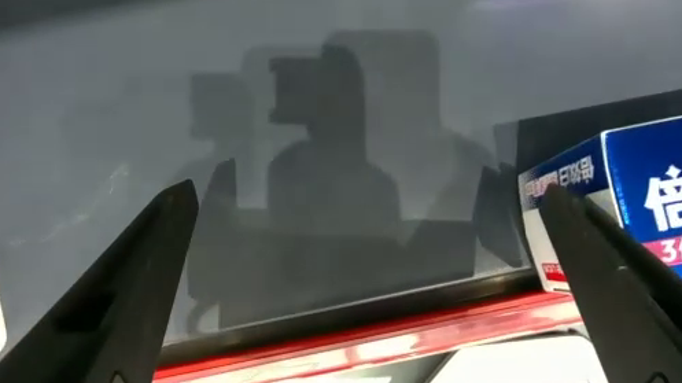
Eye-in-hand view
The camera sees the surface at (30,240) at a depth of 171 millimeters.
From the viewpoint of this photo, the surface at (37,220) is 173 millimeters away.
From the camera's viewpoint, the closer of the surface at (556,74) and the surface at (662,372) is the surface at (662,372).
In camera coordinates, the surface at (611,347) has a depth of 93 millimeters.
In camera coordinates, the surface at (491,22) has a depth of 181 millimeters.
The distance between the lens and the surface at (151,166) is 175 millimeters.
